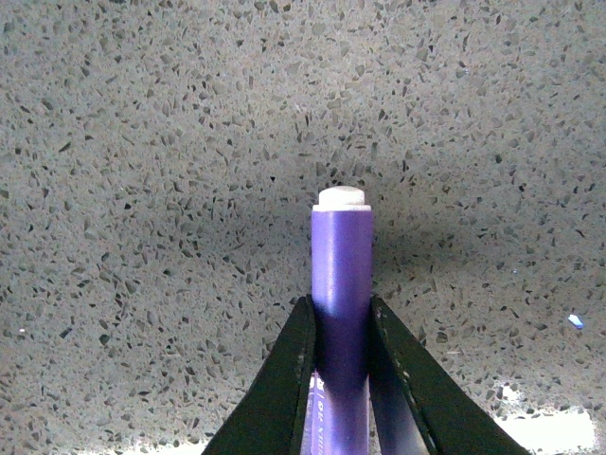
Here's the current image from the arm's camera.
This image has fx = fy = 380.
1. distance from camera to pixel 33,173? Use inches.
4.1 inches
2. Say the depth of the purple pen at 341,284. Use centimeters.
8.9 centimeters
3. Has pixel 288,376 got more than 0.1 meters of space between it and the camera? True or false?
false
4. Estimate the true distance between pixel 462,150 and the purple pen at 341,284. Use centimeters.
5.4 centimeters
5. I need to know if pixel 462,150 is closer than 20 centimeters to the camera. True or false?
true
